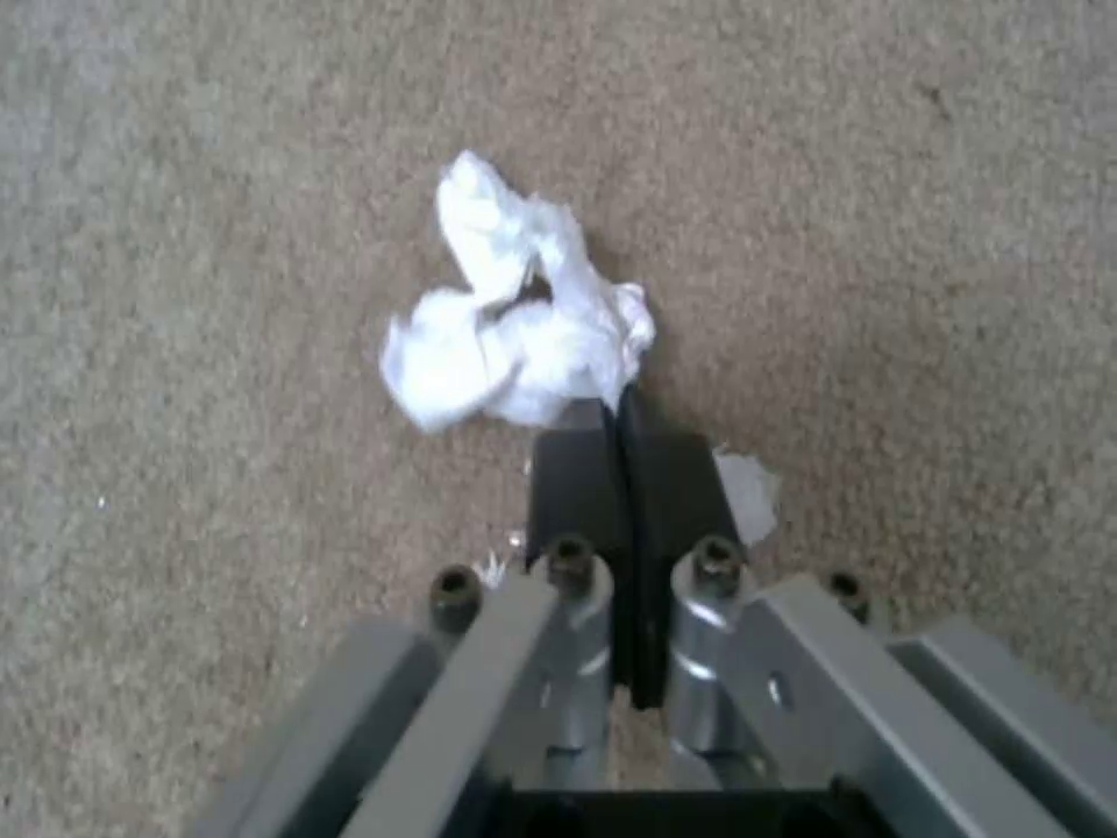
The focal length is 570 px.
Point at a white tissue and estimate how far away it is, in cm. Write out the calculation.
Pixel: (475, 350)
Opposite edges: (441, 288), (640, 359)
Size in pixels = sqrt((640 - 441)^2 + (359 - 288)^2) = 211 px
Real size: about 5.1 cm
Distance from the camera = focal length * real size / size in pixels = 570 * 5.1 / 211 = 13.8 cm
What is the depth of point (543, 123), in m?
0.140
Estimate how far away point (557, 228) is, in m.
0.132
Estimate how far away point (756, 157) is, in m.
0.132
